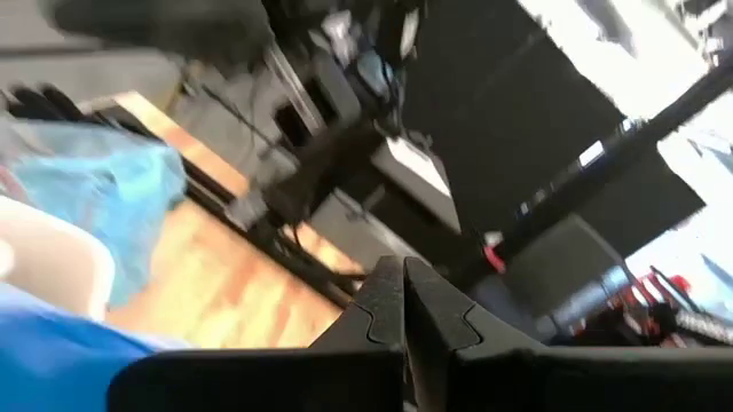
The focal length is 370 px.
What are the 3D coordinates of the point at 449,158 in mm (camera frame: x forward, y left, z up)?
(2230, -481, 311)

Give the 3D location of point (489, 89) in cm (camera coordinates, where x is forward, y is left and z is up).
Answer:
(213.4, -69.3, 69.5)

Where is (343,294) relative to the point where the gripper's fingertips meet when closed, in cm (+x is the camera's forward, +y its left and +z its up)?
(69.5, 6.7, -16.4)

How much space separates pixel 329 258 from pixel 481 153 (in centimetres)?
159.9

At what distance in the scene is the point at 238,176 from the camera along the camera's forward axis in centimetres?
86.0

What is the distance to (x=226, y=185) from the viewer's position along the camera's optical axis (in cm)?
80.5

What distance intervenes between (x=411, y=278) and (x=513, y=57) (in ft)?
7.67

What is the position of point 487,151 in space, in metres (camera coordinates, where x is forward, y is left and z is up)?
(2.215, -0.704, 0.350)

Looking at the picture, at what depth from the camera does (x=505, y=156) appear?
222.3cm

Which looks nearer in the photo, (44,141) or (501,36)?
(44,141)

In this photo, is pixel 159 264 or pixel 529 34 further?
pixel 529 34

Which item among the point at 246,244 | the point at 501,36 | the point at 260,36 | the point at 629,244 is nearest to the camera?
the point at 260,36

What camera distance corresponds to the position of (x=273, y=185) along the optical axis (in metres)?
0.70

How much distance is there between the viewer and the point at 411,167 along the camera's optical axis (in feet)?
4.47

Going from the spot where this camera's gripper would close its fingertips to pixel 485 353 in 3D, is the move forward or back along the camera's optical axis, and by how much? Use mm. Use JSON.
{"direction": "back", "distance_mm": 54}

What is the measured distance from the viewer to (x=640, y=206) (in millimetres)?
2343

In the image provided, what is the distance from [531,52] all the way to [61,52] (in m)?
2.49

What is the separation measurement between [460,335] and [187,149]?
0.85 meters

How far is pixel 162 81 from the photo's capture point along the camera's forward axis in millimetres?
2292

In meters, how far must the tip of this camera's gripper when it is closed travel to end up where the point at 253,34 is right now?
0.14

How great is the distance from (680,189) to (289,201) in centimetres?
266.6

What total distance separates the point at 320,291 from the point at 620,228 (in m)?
2.35

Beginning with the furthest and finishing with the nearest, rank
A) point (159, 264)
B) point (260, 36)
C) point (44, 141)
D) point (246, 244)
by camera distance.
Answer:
point (246, 244) > point (159, 264) > point (44, 141) > point (260, 36)

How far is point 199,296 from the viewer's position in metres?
0.58

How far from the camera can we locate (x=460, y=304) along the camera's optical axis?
0.240ft

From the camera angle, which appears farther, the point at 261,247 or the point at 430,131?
the point at 430,131

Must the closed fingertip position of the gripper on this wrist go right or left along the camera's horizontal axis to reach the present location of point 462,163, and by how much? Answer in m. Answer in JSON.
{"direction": "right", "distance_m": 0.548}
